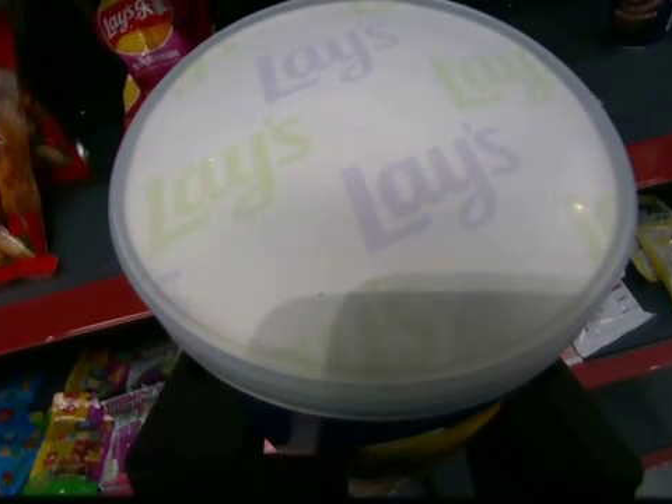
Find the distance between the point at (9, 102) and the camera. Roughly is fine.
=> Around 41 cm
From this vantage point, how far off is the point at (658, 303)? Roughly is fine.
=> Around 73 cm
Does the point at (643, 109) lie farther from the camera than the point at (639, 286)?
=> Nope
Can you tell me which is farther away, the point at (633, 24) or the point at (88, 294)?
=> The point at (633, 24)
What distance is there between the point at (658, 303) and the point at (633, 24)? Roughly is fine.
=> Around 45 cm
